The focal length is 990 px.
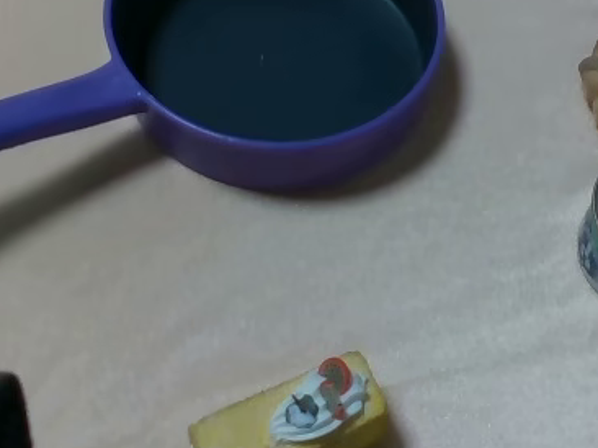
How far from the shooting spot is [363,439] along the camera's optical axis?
1.147 feet

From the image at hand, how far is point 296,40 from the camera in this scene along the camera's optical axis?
45.6 cm

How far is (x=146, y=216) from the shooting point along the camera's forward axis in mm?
410

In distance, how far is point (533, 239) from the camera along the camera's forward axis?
0.414 m

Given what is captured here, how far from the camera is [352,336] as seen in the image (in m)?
0.388

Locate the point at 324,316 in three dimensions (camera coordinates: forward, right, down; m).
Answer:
(0.392, 0.010, 0.036)

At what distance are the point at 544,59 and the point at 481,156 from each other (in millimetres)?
68

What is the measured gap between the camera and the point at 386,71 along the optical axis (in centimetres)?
44.8

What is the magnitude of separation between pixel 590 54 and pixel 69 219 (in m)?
0.251

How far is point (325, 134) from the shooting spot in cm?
42.9

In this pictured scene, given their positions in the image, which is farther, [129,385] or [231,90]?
[231,90]

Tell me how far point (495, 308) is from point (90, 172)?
17.5 cm

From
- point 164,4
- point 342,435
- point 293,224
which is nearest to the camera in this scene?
point 342,435

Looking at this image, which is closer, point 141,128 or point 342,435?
point 342,435

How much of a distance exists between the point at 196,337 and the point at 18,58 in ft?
0.508

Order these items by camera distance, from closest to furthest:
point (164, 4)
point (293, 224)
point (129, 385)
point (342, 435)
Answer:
point (342, 435)
point (129, 385)
point (293, 224)
point (164, 4)

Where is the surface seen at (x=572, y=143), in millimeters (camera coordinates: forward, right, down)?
(440, 124, -37)

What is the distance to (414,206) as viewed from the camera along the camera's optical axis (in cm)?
41.9

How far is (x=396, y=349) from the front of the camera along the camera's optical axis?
1.267 ft

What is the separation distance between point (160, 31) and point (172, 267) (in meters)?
0.117

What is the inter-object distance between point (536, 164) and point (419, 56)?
0.072m

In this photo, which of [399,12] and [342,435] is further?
[399,12]

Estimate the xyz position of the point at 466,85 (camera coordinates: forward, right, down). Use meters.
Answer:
(0.453, 0.077, -0.064)
